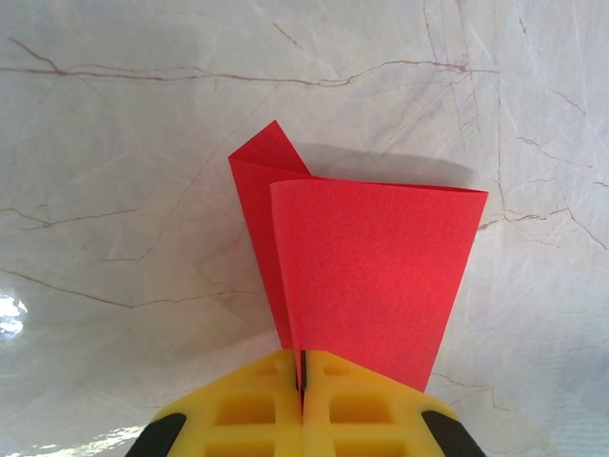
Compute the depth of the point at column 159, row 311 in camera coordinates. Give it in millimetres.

91mm

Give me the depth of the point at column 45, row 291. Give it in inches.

3.1in

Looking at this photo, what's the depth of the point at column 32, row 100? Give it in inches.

2.6in

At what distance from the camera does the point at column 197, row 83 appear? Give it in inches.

3.0in

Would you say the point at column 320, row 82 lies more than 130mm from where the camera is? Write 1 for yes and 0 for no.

0

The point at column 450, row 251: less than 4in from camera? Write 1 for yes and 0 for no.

0

